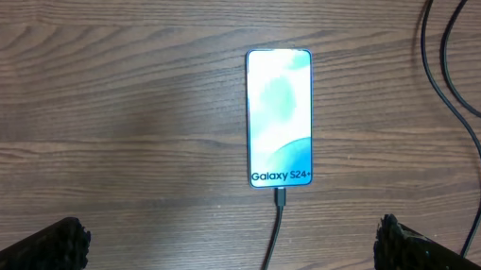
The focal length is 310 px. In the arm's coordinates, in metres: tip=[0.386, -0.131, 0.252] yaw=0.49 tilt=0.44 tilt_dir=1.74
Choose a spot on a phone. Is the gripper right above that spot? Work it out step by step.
Phone: at (279, 68)
Going straight down, the gripper lands at: (200, 148)
Gap right in the picture ≈ 0.086 m
Gap up in the picture ≈ 0.091 m
Picture right, in the arm's axes = (cos(yaw), sin(yaw)) = (cos(0.49), sin(0.49)) = (0.882, 0.471)
Picture up, in the arm's axes = (-sin(yaw), cos(yaw)) = (-0.471, 0.882)
Move = gap right × picture right + gap up × picture up = 0.086 × (0.882, 0.471) + 0.091 × (-0.471, 0.882) = (0.033, 0.121) m
Target = tip + move = (0.386, -0.131) + (0.033, 0.121) = (0.419, -0.010) m
Length of the move = √(0.033² + 0.121²) = 0.125 m
Lined up (within 0.02 m)? 0.125 ≥ 0.02, so no
